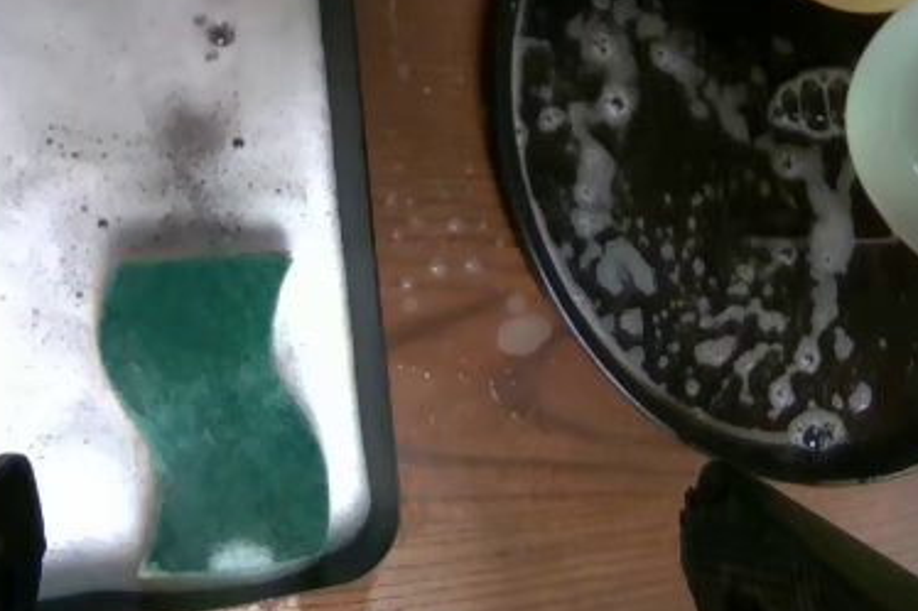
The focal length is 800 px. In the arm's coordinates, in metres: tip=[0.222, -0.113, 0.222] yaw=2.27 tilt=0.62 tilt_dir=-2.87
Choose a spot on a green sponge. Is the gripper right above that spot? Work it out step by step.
Green sponge: at (192, 305)
Going straight down, the gripper lands at: (203, 363)
Gap right in the image ≈ -0.005 m
Gap up in the image ≈ 0.021 m
Image right, in the arm's axes = (cos(yaw), sin(yaw)) = (cos(2.27), sin(2.27)) = (-0.644, 0.765)
Image up, in the arm's axes = (-sin(yaw), cos(yaw)) = (-0.765, -0.644)
Move = gap right · image right + gap up · image up = -0.005 · (-0.644, 0.765) + 0.021 · (-0.765, -0.644) = (-0.013, -0.017) m
Goal = tip + move = (0.222, -0.113) + (-0.013, -0.017) = (0.209, -0.130) m
Distance to move = √((-0.013)² + (-0.017)²) = 0.021 m
Lined up (within 0.02 m)? 0.021 ≥ 0.02, so no
